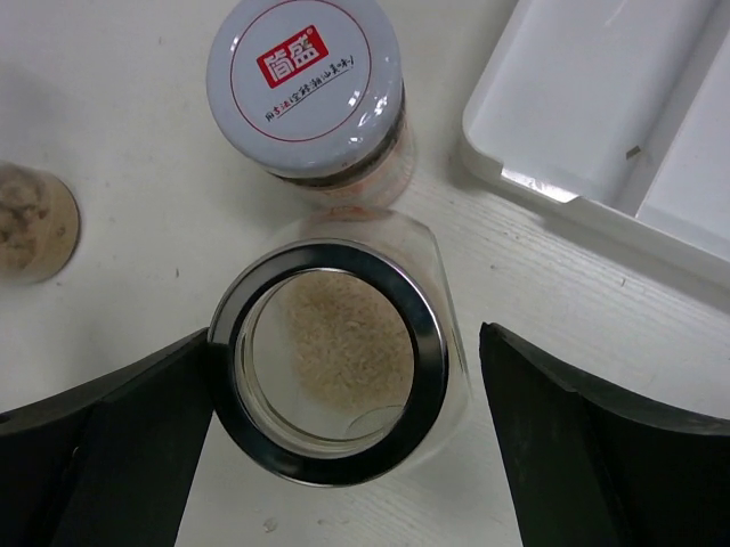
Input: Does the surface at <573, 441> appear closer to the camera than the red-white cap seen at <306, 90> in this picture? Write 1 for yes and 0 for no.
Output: 1
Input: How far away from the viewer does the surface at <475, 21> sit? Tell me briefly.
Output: It's roughly 225 mm from the lens.
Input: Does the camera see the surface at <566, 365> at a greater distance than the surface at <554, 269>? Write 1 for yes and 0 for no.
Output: 0
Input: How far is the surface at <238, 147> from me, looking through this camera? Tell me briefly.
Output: The camera is 143 mm from the surface at <238, 147>.
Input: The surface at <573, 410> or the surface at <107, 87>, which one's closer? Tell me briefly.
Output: The surface at <573, 410>, by the look of it.
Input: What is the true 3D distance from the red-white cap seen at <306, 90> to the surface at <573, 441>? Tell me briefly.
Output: Approximately 118 mm.
